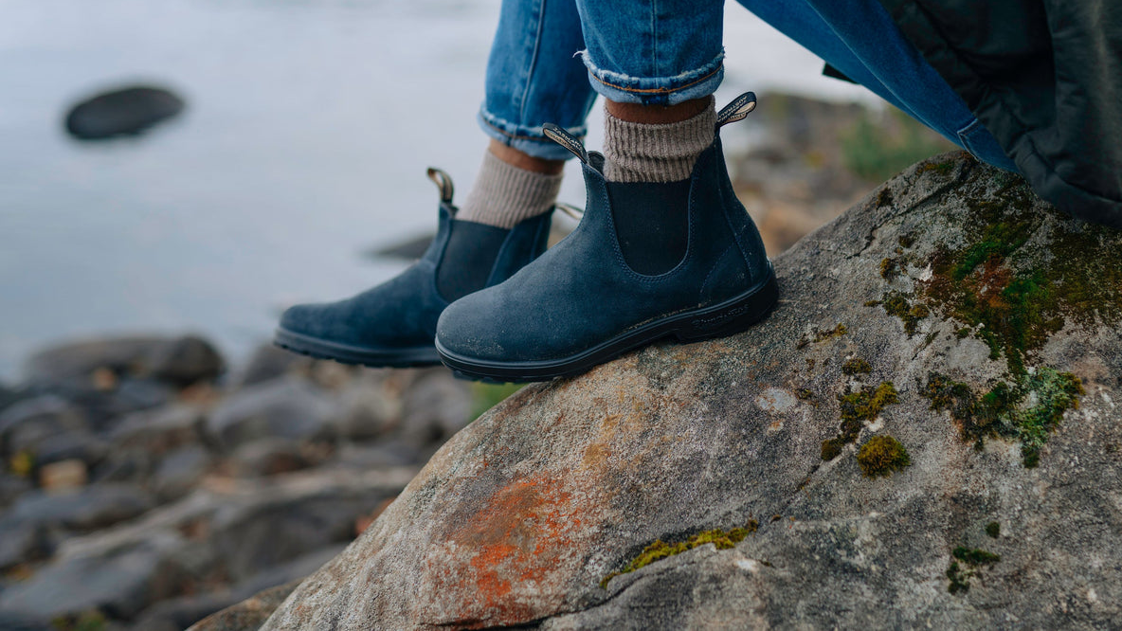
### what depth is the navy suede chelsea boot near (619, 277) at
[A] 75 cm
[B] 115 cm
B

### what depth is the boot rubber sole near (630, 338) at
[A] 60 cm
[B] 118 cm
B

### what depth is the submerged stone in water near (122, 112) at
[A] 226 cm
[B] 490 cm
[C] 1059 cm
B

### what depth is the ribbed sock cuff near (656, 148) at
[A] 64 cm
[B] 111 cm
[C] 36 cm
B

